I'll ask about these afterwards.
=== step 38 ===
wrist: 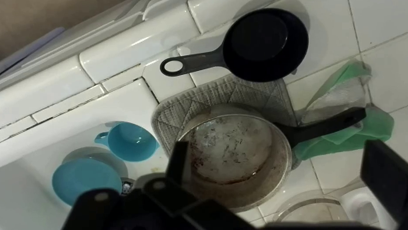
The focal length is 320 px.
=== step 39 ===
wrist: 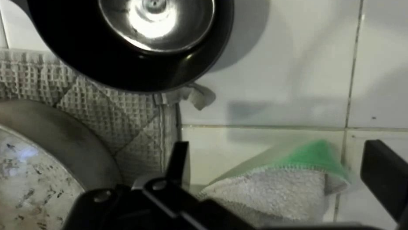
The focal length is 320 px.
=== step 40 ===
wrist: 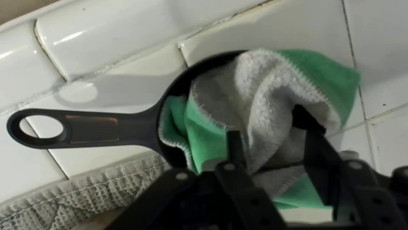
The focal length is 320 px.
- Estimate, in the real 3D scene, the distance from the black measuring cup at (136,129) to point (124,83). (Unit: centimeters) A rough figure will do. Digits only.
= 4
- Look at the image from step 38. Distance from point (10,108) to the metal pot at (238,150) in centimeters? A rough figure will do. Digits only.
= 32
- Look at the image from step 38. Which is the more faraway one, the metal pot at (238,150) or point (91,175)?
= point (91,175)
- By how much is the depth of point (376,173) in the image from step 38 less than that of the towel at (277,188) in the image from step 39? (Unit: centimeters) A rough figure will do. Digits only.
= 5
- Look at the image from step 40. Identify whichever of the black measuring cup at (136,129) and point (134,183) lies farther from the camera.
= point (134,183)
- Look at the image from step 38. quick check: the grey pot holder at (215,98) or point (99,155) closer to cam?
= grey pot holder at (215,98)
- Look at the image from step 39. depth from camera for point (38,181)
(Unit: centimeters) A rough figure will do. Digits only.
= 24
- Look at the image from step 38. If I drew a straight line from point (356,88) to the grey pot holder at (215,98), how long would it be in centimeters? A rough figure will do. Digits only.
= 19
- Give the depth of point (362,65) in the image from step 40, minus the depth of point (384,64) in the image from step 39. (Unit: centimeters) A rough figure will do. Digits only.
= 4
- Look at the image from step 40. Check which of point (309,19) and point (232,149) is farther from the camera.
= point (309,19)
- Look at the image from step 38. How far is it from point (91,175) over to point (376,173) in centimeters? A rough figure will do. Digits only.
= 67
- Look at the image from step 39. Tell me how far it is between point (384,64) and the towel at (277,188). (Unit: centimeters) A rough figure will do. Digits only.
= 10
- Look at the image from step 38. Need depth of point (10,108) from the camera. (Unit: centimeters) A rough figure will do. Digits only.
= 45
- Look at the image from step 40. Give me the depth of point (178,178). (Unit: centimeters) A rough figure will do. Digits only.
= 12
